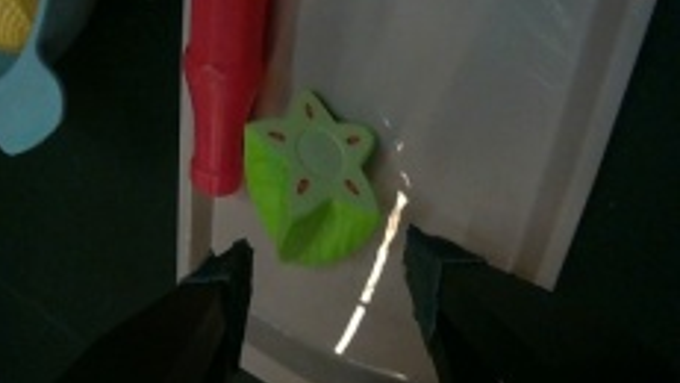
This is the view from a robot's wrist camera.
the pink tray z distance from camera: 6.0 inches
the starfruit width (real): 1.7 inches
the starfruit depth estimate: 6.2 inches
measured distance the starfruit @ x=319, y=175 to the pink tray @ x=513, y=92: 2.7 inches
